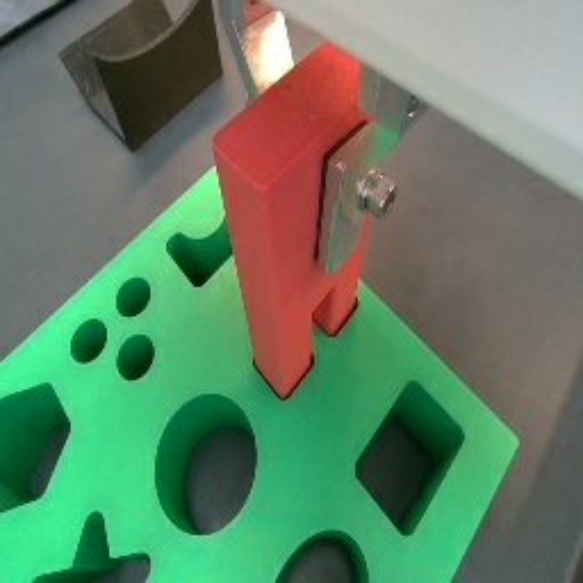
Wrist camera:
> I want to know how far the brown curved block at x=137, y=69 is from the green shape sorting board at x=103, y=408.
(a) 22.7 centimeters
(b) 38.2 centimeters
(a)
